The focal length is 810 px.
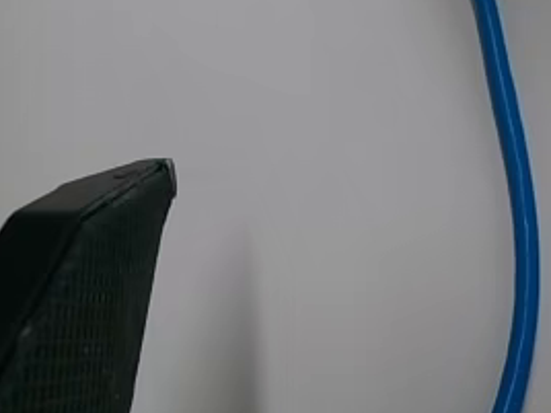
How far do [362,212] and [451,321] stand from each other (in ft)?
0.089

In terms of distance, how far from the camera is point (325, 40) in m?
0.175

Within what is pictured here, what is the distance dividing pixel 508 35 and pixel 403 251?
0.185 ft

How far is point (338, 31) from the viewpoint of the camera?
17.6 centimetres

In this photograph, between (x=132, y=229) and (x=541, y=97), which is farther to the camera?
(x=541, y=97)

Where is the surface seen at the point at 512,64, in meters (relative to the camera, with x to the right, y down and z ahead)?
(0.053, -0.031, 0.172)

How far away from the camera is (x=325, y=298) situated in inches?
6.19

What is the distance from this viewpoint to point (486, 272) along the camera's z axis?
158mm

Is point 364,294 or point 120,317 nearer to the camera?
point 120,317

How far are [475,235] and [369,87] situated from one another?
0.127ft

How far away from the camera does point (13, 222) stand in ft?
0.263

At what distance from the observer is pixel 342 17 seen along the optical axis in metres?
0.177

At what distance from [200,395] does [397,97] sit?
0.234 ft

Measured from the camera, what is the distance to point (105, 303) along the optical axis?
8.3 centimetres

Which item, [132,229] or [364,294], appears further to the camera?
[364,294]

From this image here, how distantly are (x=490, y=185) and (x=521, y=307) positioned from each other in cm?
2.7

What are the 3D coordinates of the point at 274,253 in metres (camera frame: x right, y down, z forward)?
(0.000, 0.009, 0.160)

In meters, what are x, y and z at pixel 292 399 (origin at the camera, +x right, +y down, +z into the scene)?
(0.004, 0.035, 0.152)

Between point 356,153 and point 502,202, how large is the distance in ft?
0.103

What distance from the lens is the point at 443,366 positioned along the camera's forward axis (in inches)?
6.00

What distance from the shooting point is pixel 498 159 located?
0.542ft
